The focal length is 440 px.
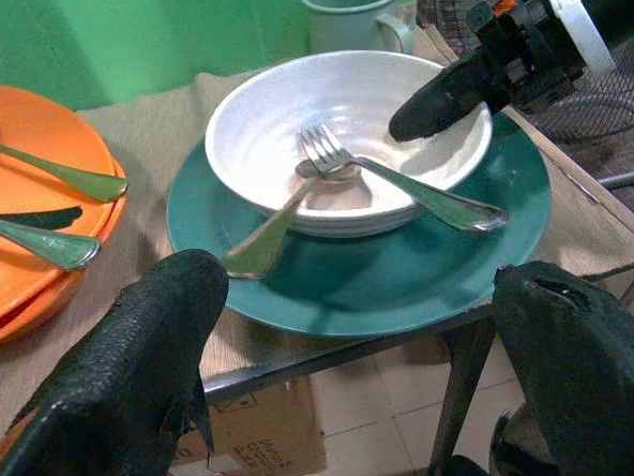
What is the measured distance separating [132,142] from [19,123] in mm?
92

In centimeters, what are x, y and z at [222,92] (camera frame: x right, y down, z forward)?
(-9.0, -13.8, 41.5)

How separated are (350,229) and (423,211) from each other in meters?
0.035

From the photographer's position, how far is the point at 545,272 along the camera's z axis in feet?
0.287

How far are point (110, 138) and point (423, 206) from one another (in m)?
0.311

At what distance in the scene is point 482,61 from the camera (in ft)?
0.733

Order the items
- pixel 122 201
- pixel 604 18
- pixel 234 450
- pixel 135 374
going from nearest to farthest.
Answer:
pixel 135 374, pixel 604 18, pixel 122 201, pixel 234 450

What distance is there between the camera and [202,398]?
0.294ft

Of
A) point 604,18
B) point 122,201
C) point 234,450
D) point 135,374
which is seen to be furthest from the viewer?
point 234,450

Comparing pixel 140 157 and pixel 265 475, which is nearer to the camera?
pixel 140 157

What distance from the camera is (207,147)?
0.241 meters

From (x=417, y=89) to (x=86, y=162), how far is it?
0.689ft

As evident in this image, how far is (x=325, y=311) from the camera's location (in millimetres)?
216

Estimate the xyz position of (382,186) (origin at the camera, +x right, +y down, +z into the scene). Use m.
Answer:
(0.041, -0.032, 0.271)

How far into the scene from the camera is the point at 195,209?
0.271 m

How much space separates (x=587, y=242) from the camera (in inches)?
9.89

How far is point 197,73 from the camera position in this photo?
17.04 inches

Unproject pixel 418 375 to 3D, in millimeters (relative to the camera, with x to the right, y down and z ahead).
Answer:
(203, 276, 868)

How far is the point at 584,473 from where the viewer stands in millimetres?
68

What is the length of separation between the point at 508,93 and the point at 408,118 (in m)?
0.057

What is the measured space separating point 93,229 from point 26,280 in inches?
1.51

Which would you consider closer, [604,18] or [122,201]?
[604,18]

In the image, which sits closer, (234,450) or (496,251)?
(496,251)
